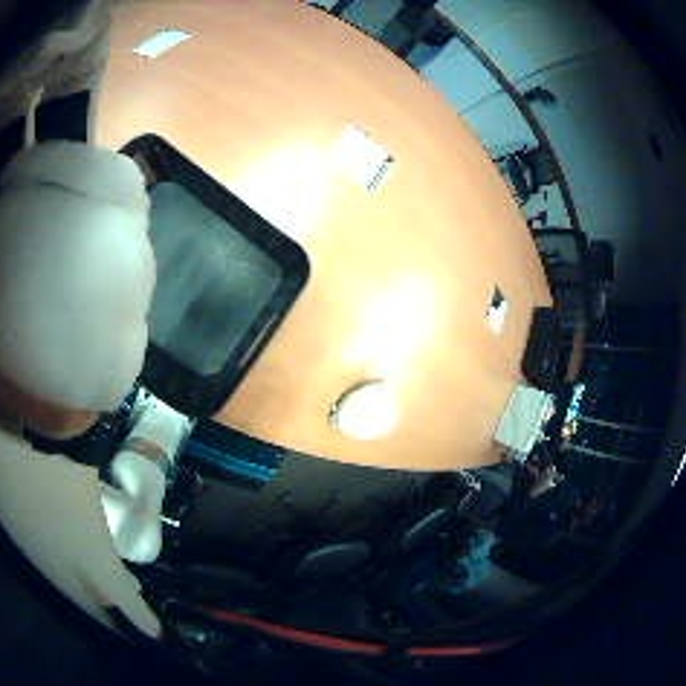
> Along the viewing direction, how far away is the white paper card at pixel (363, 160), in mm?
508
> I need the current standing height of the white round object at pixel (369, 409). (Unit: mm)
105
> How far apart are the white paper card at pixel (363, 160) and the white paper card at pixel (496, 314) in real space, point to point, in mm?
798
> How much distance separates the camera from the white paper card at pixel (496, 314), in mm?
741
